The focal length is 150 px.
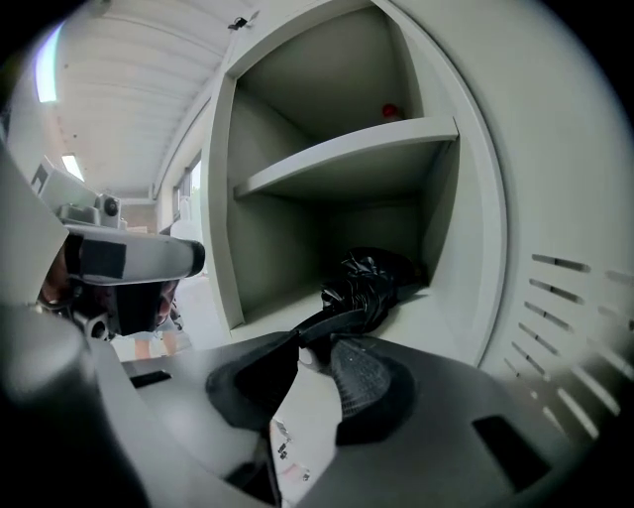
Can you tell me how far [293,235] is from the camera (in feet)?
1.152

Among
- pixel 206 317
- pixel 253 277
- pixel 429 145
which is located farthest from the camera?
pixel 206 317

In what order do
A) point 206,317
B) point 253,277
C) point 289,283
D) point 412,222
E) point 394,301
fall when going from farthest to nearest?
point 206,317, point 412,222, point 289,283, point 253,277, point 394,301

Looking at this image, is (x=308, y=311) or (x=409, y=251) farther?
(x=409, y=251)

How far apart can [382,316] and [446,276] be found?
0.102 metres

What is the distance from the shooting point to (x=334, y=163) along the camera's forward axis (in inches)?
6.03

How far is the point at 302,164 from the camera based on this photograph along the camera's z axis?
0.486ft

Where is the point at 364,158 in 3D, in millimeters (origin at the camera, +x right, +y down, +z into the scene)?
(52, -106, 143)

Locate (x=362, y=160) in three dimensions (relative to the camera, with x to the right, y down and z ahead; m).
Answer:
(0.051, -0.107, 0.148)

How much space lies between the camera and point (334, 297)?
14.7 cm

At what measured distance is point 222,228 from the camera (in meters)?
0.172

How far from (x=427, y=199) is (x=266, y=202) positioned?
1.023 feet

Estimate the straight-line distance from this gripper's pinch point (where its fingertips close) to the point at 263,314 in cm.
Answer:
14.4

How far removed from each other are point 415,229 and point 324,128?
400 millimetres

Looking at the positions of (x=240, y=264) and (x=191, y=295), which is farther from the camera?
(x=191, y=295)

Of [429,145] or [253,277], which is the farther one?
[253,277]

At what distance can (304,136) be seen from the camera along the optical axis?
0.371m

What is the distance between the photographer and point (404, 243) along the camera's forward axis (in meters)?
0.409

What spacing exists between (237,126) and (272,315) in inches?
12.43

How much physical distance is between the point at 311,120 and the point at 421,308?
0.484m

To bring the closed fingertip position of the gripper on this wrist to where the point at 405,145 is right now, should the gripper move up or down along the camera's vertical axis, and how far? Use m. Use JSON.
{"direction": "up", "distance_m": 0.160}

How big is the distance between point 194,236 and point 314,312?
4.031 feet

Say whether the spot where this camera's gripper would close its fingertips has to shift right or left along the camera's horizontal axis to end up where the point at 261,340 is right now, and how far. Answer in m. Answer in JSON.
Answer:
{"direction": "left", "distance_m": 0.027}

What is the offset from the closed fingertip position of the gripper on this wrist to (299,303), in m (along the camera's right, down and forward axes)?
(-0.024, 0.032, 0.151)

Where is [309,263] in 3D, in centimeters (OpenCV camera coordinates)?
(-2.0, 2.3, 41.1)

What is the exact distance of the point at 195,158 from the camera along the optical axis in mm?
1757

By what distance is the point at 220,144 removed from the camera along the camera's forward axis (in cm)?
15.7
